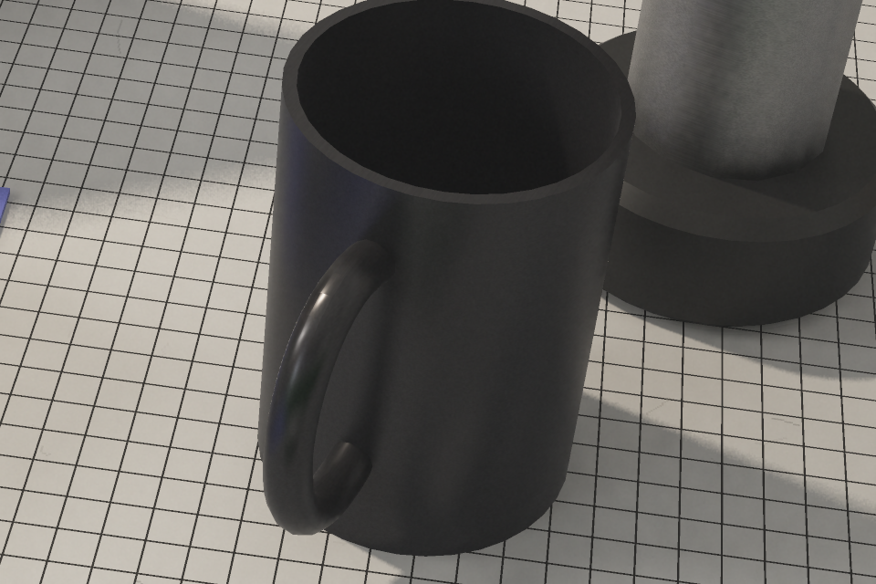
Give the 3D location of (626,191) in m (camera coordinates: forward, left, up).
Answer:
(0.563, -0.046, 0.024)

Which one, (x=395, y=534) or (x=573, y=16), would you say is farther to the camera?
(x=573, y=16)

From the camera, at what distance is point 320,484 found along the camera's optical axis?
1.587ft

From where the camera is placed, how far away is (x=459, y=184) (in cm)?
53.1

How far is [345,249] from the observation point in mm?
463

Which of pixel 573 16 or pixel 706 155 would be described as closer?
pixel 706 155

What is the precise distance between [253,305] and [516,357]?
4.34 inches

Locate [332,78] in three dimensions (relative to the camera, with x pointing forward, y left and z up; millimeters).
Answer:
(497, 23, 46)

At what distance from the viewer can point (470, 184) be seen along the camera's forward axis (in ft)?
1.740

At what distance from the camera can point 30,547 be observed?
19.76 inches

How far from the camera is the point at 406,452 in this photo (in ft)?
1.610

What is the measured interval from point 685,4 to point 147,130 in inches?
6.10

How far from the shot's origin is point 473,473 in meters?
0.497

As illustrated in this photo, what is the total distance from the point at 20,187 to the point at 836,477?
0.218m

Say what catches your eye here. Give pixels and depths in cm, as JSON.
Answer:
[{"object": "mug", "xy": [435, 269], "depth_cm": 45.7}]

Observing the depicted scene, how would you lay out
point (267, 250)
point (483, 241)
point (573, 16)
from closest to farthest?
point (483, 241), point (267, 250), point (573, 16)

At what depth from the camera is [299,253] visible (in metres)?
0.475

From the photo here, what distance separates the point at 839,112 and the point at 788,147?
3.5 cm
